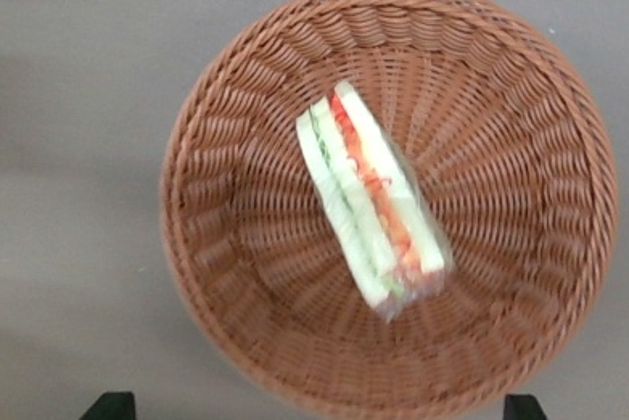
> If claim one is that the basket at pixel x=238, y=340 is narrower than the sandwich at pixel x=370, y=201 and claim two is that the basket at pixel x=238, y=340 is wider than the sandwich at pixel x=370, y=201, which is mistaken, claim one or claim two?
claim one
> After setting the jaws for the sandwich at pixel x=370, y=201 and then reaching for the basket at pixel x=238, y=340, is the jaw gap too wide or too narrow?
too narrow
